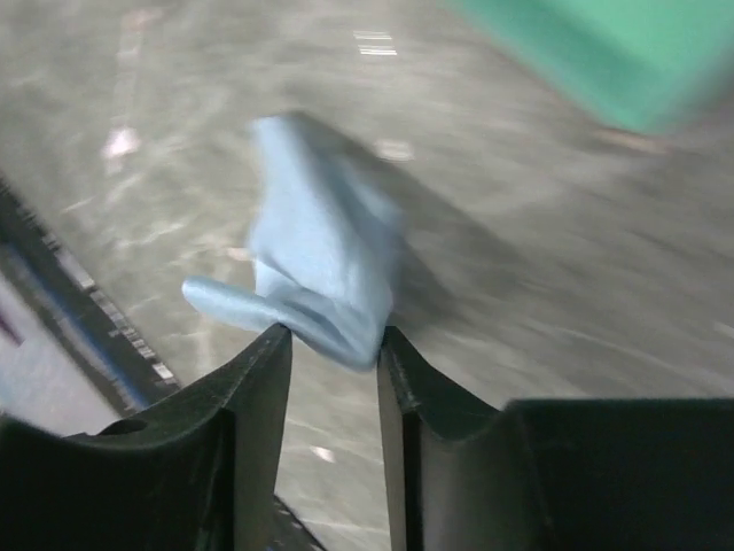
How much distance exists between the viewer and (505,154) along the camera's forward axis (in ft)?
0.428

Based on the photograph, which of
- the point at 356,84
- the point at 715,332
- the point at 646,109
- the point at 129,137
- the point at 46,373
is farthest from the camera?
the point at 46,373

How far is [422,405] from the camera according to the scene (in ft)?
0.273

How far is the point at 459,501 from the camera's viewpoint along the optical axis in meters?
0.052

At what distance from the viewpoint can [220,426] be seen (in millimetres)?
75

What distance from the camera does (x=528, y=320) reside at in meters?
0.148

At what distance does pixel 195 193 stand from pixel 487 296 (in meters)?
0.133

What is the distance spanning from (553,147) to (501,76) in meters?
0.022

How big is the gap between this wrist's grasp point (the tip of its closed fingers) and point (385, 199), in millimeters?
46

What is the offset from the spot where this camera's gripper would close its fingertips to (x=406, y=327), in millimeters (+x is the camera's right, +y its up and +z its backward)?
(24, 0, -28)

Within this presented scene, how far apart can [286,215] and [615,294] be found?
9.7cm

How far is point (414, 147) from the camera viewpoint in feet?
0.473

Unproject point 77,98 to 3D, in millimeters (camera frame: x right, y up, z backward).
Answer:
(-139, 85, -233)

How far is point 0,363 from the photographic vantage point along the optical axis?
1.831 feet

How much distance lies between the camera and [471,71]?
126 mm

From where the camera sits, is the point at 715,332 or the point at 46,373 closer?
the point at 715,332

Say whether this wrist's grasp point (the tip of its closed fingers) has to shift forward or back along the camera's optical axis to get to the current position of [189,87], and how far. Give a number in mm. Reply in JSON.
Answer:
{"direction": "forward", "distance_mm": 37}

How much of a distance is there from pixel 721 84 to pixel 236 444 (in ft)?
0.377

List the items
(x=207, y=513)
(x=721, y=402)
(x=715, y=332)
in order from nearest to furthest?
(x=721, y=402) < (x=207, y=513) < (x=715, y=332)

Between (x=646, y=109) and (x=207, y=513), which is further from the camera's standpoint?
(x=646, y=109)

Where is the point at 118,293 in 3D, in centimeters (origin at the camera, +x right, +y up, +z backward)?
(-15.3, -1.1, -30.0)

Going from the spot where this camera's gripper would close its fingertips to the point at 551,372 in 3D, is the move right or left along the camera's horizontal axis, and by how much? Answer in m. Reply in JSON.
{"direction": "right", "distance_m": 0.065}

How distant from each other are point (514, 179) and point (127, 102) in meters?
0.171

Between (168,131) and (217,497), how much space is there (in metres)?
0.174

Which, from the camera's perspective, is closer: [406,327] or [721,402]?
[721,402]

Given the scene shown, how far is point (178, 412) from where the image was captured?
80 millimetres

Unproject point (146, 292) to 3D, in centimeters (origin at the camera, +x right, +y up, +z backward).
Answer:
(-12.6, -0.9, -27.9)
